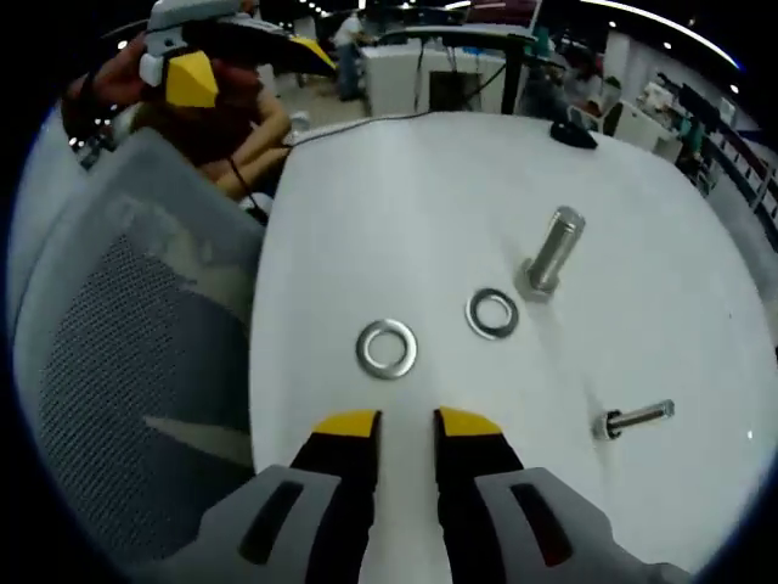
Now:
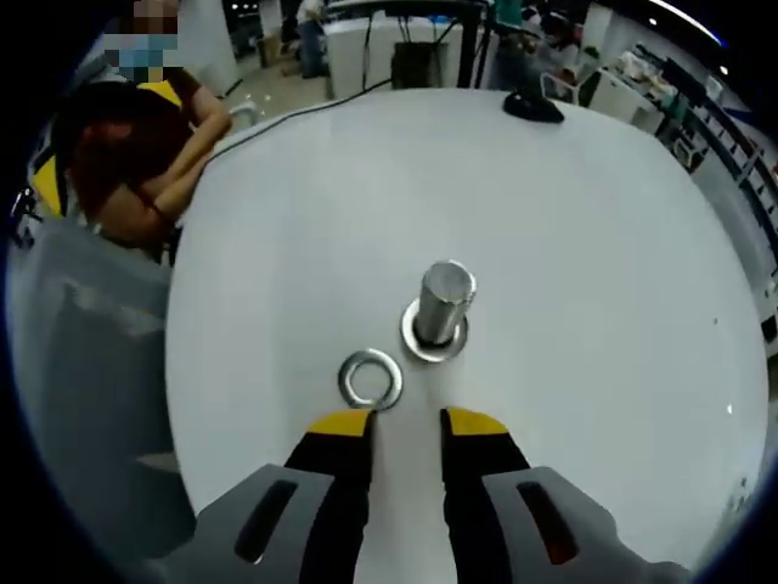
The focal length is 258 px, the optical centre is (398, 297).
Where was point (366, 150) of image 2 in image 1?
[450, 154]
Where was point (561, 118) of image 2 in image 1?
[595, 145]
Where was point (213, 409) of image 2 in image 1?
[317, 344]
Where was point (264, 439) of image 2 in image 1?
[382, 369]
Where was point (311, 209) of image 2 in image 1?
[415, 190]
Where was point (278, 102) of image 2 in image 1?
[316, 120]
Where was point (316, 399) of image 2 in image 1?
[440, 328]
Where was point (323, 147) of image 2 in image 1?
[412, 148]
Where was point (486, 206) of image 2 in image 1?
[549, 204]
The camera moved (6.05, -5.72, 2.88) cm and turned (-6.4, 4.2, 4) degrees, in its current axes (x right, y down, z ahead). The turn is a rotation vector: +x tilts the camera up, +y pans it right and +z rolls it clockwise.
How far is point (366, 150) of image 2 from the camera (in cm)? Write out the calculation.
Same point in image 1: (450, 154)
Lens distortion: too large to triangulate
Depth ≈ 22.2 cm
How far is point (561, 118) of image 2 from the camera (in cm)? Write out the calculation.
Same point in image 1: (595, 145)
Lens distortion: too large to triangulate
Depth ≈ 26.4 cm
